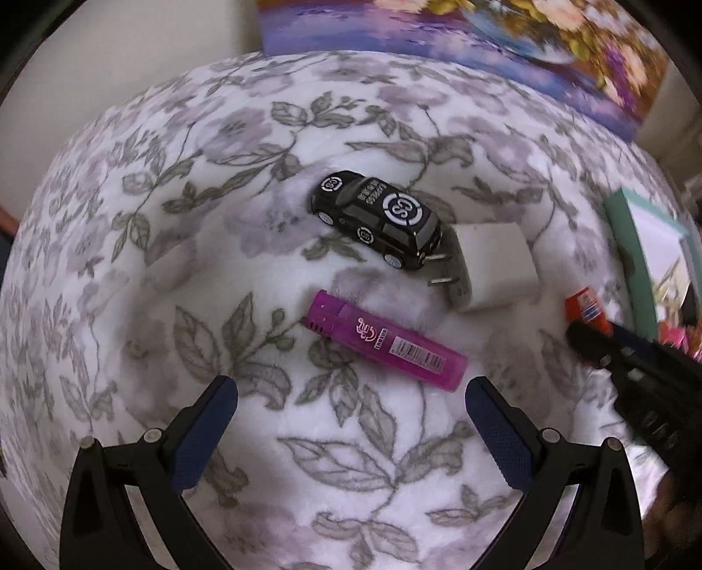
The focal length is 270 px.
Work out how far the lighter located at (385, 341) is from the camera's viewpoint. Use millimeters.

About 121 millimeters from the camera.

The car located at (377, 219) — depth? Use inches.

It's roughly 4.8 inches from the lens.

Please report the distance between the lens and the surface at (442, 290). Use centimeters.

Close to 13.6 centimeters.

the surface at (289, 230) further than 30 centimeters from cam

no

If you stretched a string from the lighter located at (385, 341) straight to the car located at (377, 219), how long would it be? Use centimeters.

Roughly 5.7 centimeters in a straight line.

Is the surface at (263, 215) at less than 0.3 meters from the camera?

yes

